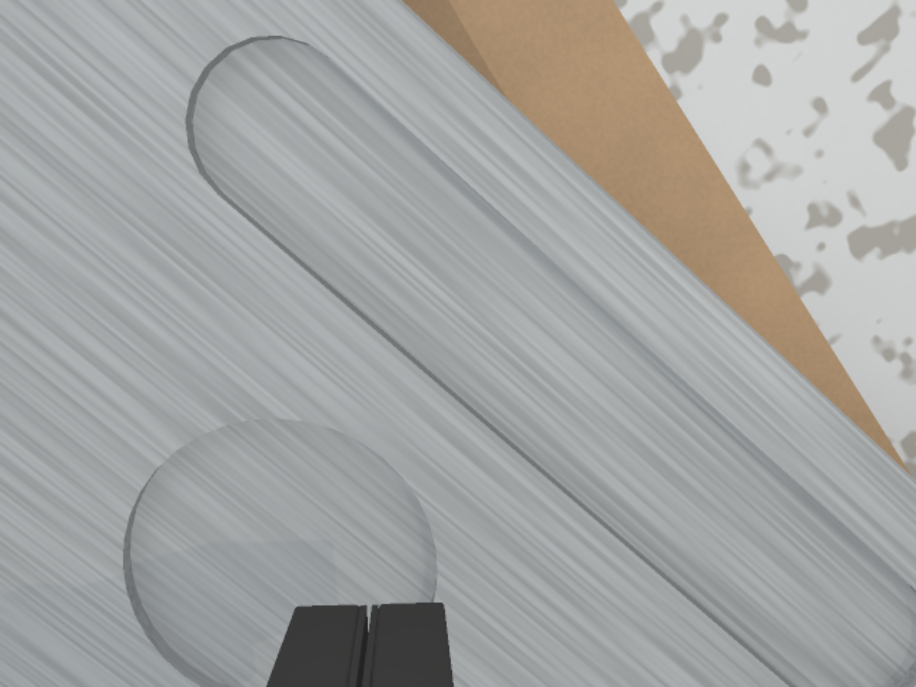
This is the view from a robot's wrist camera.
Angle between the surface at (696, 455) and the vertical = 90°
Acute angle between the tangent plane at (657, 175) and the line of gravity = 90°
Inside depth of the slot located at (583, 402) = 0.4 cm
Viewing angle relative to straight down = 12°
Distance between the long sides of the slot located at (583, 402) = 2.6 cm
